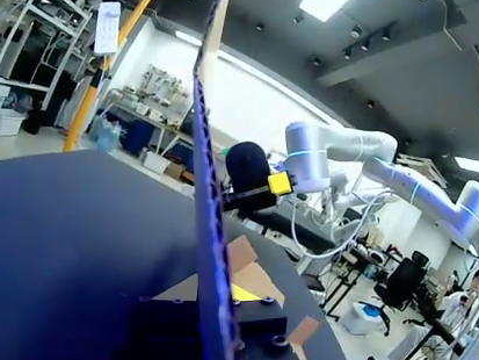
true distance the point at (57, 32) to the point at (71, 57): 0.49 m.
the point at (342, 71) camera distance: 3.56 m.
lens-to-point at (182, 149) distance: 4.38 m.
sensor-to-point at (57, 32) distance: 2.33 m.
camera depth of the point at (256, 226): 1.48 m.
